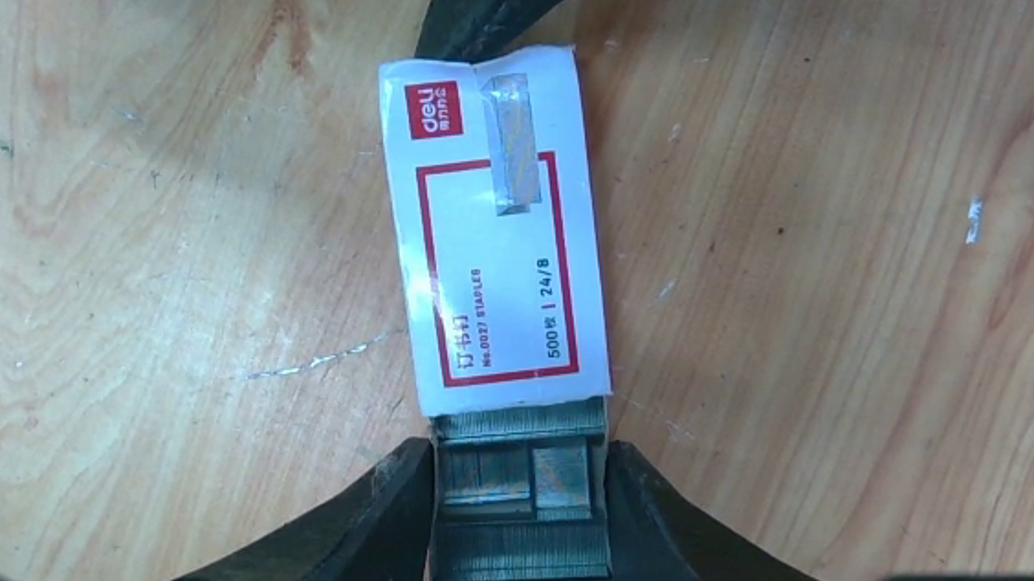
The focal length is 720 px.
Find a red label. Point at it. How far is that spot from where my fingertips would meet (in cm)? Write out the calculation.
Where the fingertips would meet: pixel (519, 461), depth ≈ 14.9 cm
Red label: pixel (435, 107), depth ≈ 13.6 cm
Forward = object depth - fingertip depth = 13.6 - 14.9 = -1.3 cm
Right of the fingertips ≈ -1.5 cm
Down from the fingertips ≈ -6.9 cm
Straight-line distance = √(forward² + right² + down²) = √((-1.3)² + (-1.5)² + (-6.9)²) = 7.2 cm
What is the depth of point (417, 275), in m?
0.138
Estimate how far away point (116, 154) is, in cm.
15.0
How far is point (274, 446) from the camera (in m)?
0.154
